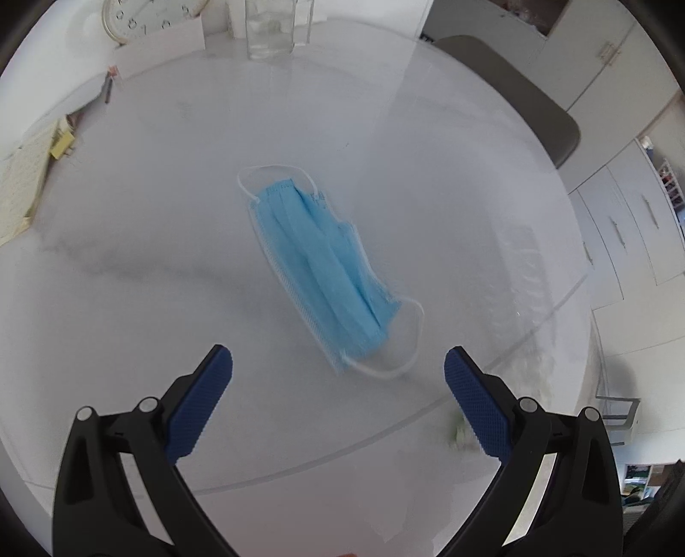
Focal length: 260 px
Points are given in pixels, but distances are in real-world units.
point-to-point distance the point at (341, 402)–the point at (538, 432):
15.1 cm
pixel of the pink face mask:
No pink face mask visible
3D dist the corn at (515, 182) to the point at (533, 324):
Not in view
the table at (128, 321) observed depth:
17.1 cm
